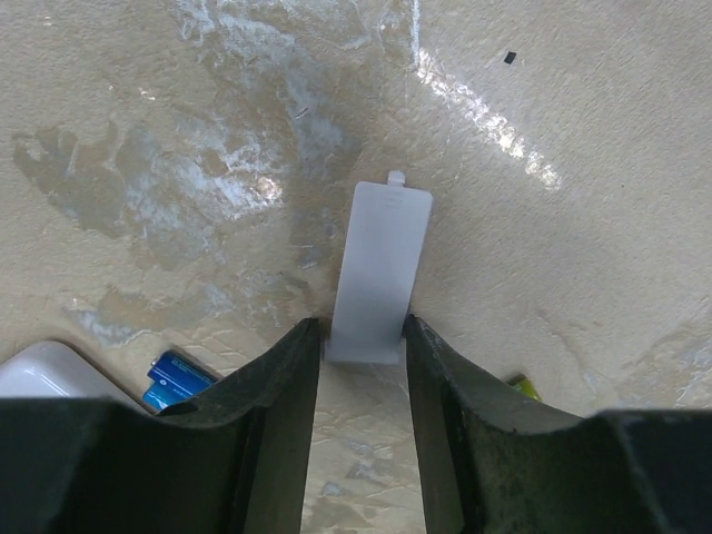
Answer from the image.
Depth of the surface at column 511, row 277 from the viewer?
14.4 cm
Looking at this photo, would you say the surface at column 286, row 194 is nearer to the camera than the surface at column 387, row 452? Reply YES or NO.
YES
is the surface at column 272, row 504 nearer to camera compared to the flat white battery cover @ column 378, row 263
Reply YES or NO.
YES
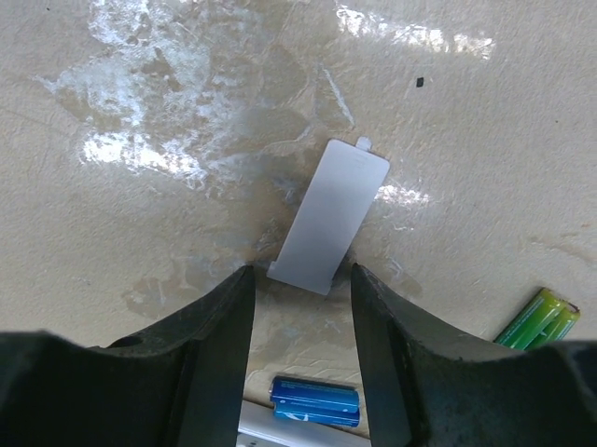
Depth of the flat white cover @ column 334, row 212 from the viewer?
14.1 cm
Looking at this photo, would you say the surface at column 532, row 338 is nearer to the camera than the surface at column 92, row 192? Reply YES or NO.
NO
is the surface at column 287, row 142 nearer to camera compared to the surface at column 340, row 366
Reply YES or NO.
YES
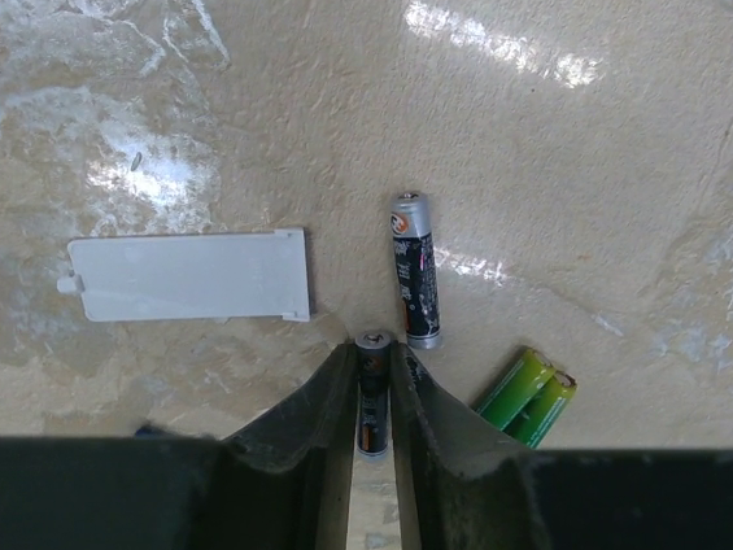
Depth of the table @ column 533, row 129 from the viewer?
12.7 cm
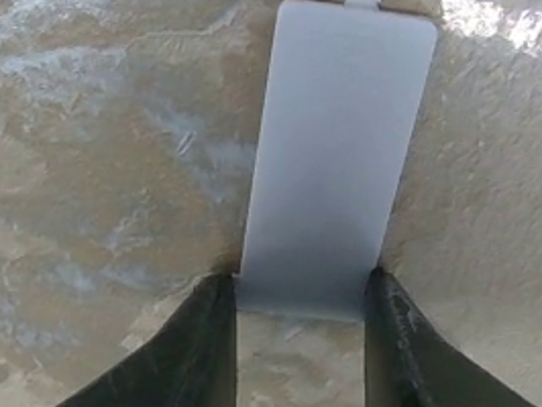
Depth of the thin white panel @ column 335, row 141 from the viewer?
12.9 cm
